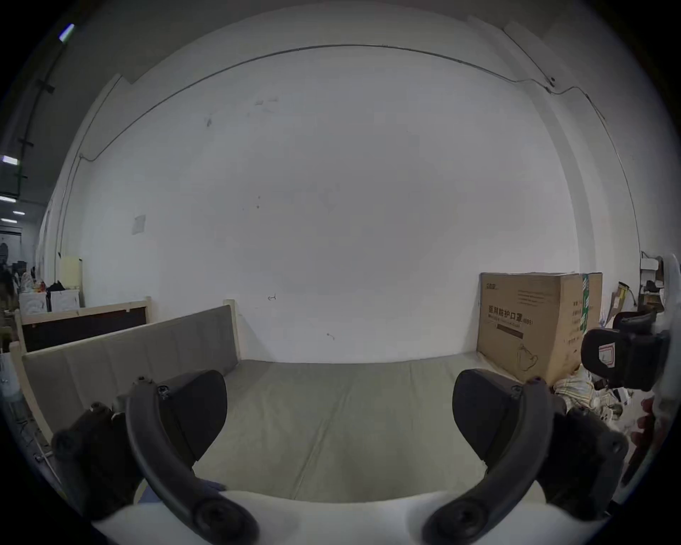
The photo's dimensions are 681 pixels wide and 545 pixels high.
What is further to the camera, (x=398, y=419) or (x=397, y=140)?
(x=397, y=140)

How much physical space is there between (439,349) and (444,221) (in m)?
0.744

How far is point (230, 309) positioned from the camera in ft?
3.483

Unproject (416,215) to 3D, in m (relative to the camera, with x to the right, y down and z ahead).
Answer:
(0.422, -0.324, 1.047)

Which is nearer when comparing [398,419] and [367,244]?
[398,419]

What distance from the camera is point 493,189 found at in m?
1.006

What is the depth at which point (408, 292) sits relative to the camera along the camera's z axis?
105.5cm

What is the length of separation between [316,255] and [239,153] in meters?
0.914

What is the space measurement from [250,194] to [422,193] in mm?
1027

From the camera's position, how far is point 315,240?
1081mm

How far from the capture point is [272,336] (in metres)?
1.101

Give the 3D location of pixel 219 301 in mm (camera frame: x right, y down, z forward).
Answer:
(-765, 174, 1119)

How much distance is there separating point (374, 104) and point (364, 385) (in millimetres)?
1686

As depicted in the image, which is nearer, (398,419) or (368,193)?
(398,419)

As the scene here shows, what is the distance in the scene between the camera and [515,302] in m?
0.728

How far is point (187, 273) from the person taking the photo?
1.133m

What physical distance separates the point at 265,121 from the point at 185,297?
1357 millimetres

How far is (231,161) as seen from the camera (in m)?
1.111

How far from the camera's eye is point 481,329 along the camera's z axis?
3.340 feet

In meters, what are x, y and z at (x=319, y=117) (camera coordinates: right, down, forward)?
(-0.142, -1.036, 1.074)

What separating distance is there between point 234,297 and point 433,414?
46.27 inches
